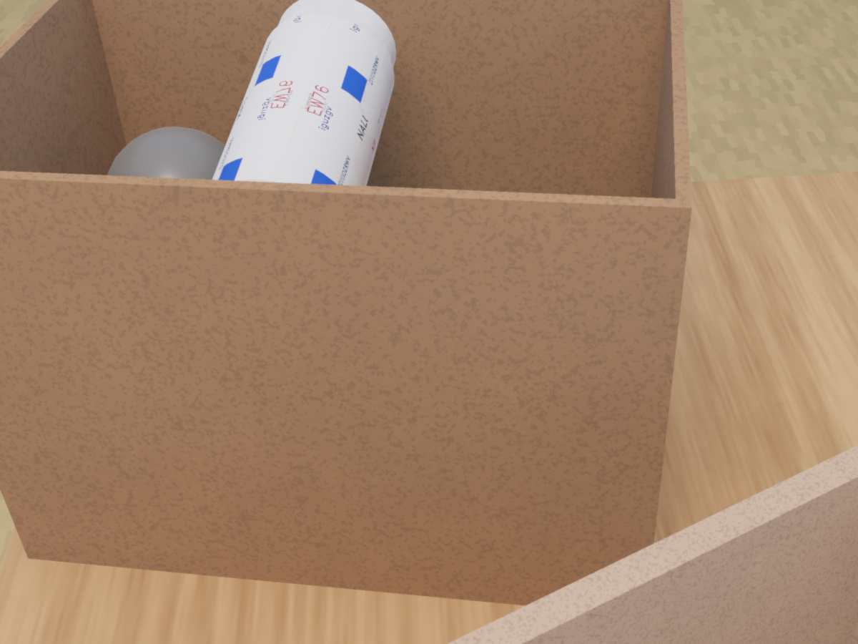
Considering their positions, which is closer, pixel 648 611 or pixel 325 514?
pixel 648 611

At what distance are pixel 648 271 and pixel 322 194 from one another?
11.8 centimetres

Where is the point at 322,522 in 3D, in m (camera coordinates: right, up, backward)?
(-0.048, -0.090, -0.514)

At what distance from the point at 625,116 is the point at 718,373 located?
16.2 cm

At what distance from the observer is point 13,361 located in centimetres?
47.9

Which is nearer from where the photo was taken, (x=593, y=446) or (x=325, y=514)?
(x=593, y=446)

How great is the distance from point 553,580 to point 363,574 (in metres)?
0.09

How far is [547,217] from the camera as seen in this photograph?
395 millimetres

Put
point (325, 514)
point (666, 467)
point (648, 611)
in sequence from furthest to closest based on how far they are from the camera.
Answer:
1. point (666, 467)
2. point (325, 514)
3. point (648, 611)

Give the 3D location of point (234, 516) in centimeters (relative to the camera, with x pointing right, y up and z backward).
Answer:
(-8.8, -8.9, -52.0)

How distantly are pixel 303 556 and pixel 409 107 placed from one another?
235mm

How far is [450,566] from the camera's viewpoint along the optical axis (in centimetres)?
51.9

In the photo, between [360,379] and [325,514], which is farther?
[325,514]

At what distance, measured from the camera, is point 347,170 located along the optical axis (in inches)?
18.36

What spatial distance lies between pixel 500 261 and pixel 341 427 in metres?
0.11

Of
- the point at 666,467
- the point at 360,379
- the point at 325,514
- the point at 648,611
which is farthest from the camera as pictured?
the point at 666,467

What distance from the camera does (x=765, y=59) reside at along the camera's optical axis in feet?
9.21

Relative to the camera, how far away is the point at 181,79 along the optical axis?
60.7cm

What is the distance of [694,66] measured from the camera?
9.159ft

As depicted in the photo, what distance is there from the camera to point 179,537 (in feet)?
1.76

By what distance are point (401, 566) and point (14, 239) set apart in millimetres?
222

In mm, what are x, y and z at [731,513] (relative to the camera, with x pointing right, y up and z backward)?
(91, -57, -343)

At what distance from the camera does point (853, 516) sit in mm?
366
